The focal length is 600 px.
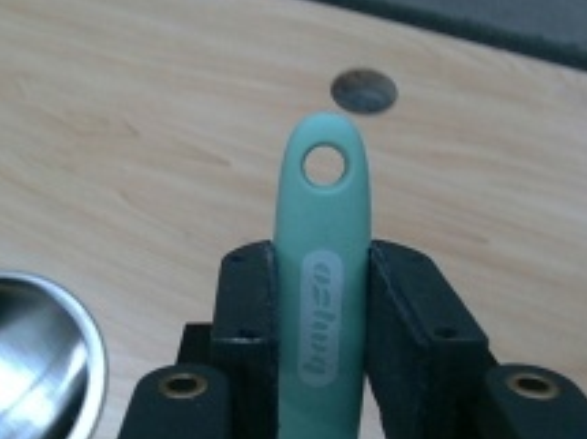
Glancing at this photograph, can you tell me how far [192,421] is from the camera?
0.204 feet

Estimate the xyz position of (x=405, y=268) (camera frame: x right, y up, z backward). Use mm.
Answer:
(18, -8, -95)

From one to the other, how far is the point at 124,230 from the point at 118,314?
0.060 meters

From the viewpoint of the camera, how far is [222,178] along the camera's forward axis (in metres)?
0.404

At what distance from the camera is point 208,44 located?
1.581 feet

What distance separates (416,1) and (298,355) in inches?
60.12

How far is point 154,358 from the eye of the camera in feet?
1.075

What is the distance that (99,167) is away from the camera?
1.335 ft

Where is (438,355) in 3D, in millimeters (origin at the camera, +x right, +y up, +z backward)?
(18, -17, -74)

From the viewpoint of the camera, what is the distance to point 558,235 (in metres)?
0.385

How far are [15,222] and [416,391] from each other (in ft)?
1.183

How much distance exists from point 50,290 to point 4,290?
0.028 metres

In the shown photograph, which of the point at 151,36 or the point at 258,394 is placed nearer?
the point at 258,394

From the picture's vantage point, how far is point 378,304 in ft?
0.311

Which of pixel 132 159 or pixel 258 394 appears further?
pixel 132 159

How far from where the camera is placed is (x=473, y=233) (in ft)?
1.259

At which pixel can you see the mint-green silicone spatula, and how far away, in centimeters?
(320, 323), 10.1 centimeters

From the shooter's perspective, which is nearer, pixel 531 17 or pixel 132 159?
pixel 132 159
